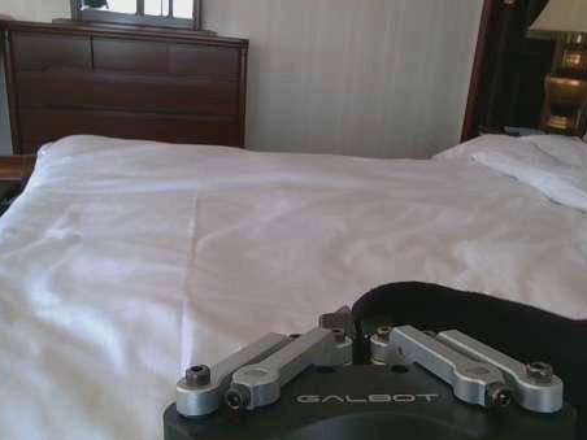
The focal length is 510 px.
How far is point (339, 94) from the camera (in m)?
3.299
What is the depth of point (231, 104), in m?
2.689
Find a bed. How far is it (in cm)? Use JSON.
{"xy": [205, 236], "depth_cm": 71.8}
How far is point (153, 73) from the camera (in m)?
2.543
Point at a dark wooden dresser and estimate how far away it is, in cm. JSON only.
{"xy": [127, 87], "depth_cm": 253.3}
